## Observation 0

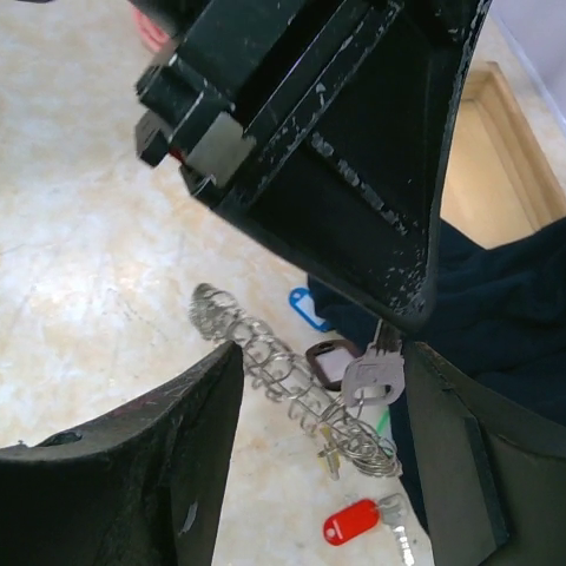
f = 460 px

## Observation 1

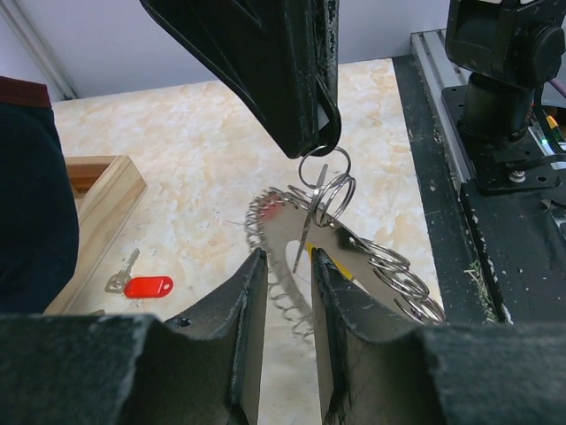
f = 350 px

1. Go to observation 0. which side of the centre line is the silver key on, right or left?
right
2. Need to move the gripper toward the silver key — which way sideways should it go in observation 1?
left
